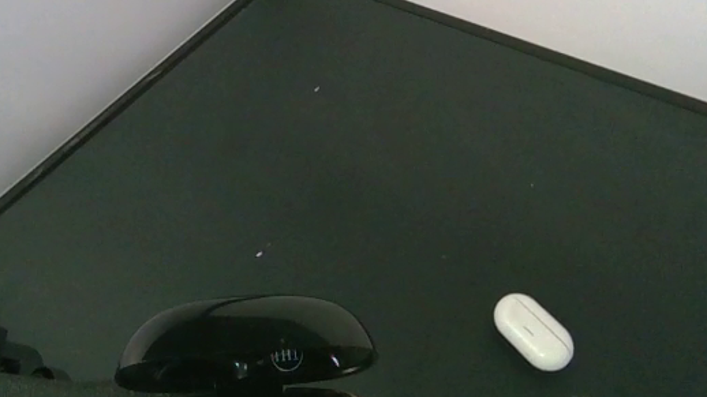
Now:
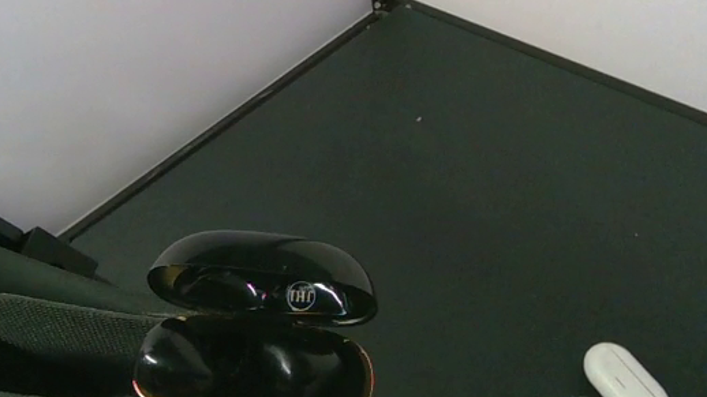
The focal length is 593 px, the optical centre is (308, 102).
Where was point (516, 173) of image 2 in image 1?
[416, 136]
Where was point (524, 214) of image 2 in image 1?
[427, 176]
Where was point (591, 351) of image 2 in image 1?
[500, 304]
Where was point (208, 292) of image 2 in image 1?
moved
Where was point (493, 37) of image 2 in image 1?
[382, 0]
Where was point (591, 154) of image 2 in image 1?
[484, 111]
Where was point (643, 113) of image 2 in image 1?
[528, 66]
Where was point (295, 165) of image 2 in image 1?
[193, 149]
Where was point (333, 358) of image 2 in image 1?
moved
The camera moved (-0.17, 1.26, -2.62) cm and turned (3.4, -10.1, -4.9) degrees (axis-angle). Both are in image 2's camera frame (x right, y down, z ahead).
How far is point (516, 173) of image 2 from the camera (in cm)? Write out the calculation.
Match in image 1: (416, 136)
Lens distortion: small
With the camera's turn undone = (416, 136) rotated by (-3.4, 10.1, 4.9) degrees = (525, 188)
Parallax in y = 188 − 173 = 15 px
Pixels from centre = 188 − 102 = 86 px
Depth = (focal length × move down − pixels from centre × move ahead) / parallax = (593 × 1.26 − 86 × (-2.62)) / 15 = (747.18 − (-225.32)) / 15 = 972.5 / 15 = 64.8 cm
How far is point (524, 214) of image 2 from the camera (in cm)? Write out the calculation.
Match in image 1: (427, 176)
Lens distortion: small
With the camera's turn undone = (427, 176) rotated by (-3.4, 10.1, 4.9) degrees = (534, 232)
Parallax in y = 232 − 214 = 18 px
Pixels from centre = 232 − 102 = 130 px
Depth = (focal length × move down − pixels from centre × move ahead) / parallax = (593 × 1.26 − 130 × (-2.62)) / 18 = (747.18 − (-340.6)) / 18 = 1087.78 / 18 = 60.4 cm
